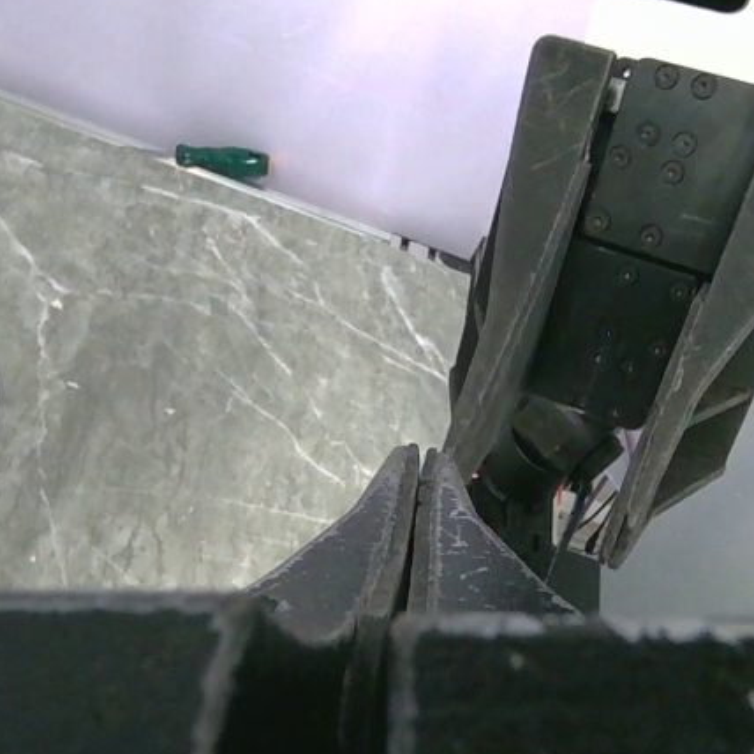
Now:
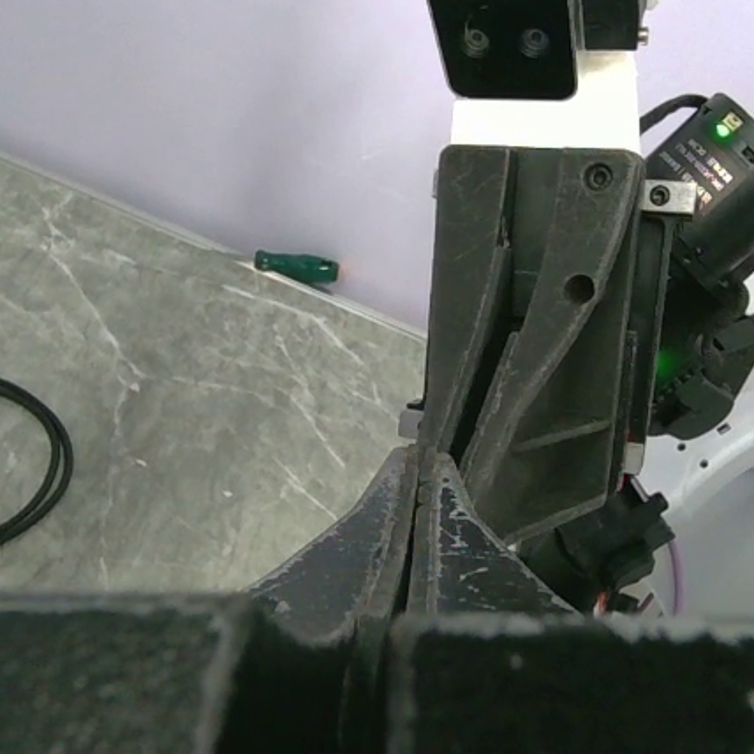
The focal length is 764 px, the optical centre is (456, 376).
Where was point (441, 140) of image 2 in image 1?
[369, 11]
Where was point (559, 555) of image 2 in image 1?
[517, 452]
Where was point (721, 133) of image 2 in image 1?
moved
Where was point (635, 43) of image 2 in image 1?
moved
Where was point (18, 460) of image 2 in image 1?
out of view
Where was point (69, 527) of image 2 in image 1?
[2, 459]
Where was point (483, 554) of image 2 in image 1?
on the gripper
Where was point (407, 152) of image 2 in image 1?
[331, 28]
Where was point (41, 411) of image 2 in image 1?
out of view
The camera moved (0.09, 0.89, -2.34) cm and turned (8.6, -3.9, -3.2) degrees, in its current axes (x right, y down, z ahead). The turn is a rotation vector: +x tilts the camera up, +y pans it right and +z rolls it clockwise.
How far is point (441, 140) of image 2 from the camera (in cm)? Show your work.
Same point in image 1: (369, 11)
Lens distortion: small
Corrected for the turn = (369, 11) rotated by (-8.6, 3.9, 3.2) degrees = (441, 142)
Parallax in y = 142 − 140 = 2 px, too small to triangulate
Depth ≈ 70.1 cm
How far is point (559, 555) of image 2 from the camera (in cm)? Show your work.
Same point in image 1: (517, 452)
Lens distortion: small
Corrected for the turn = (517, 452) rotated by (-8.6, 3.9, 3.2) degrees = (564, 576)
Parallax in y = 576 − 555 = 21 px
Pixels from centre = 576 − 376 = 200 px
Depth = (focal length × move down − pixels from centre × move ahead) / parallax = (764 × 0.89 − 200 × (-2.34)) / 21 = (679.96 − (-468)) / 21 = 1147.96 / 21 = 54.7 cm
